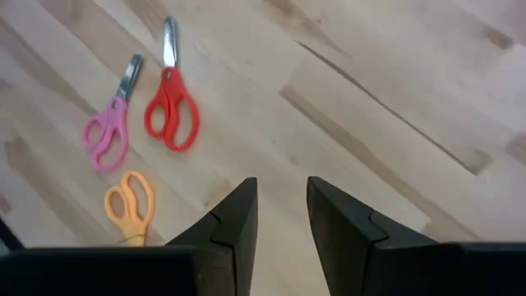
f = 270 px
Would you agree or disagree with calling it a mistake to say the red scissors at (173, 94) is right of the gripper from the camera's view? Agree.
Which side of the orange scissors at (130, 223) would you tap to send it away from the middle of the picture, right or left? Right.
